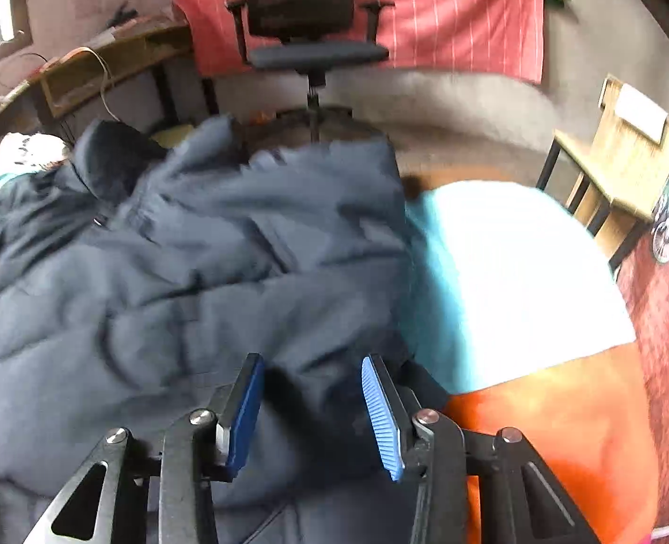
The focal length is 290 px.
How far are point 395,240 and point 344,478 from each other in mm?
129

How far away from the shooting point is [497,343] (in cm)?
15.9

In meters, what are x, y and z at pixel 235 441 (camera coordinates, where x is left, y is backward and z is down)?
(0.026, -0.065, 0.045)

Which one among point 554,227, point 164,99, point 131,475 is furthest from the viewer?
point 164,99

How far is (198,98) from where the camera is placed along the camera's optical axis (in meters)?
1.32

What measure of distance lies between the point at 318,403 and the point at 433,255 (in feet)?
0.44

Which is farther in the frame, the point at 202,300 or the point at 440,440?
the point at 202,300

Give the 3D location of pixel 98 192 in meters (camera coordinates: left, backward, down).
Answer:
(0.262, -0.235, -0.094)

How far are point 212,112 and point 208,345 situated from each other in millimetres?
1712

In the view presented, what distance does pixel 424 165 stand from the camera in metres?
1.17

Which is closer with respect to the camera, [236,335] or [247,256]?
[236,335]

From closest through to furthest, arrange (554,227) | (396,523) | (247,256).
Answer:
(396,523) < (247,256) < (554,227)

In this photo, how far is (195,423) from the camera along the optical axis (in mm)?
65

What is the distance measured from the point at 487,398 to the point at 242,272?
0.519 feet

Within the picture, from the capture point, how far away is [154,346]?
0.11 meters

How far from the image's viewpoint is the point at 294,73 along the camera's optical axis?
48.34 inches

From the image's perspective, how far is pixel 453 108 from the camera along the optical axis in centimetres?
131.4

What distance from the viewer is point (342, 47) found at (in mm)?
797

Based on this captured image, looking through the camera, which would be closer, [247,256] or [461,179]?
[247,256]

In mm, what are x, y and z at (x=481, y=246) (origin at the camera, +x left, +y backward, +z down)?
(-108, -193, -20)

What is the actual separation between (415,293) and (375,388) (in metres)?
0.10

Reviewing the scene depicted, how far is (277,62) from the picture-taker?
73.1cm

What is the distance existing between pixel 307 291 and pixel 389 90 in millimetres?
1542
